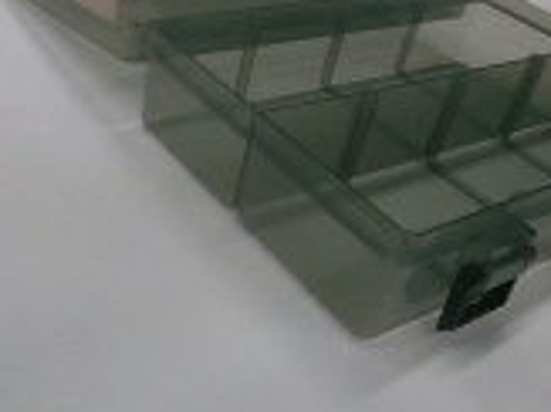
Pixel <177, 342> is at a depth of 19.7 cm.
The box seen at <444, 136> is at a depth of 29.9 cm.
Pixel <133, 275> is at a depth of 21.3 cm.
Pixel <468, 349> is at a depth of 22.3 cm.
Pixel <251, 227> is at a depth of 24.0 cm.
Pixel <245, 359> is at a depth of 19.8 cm.
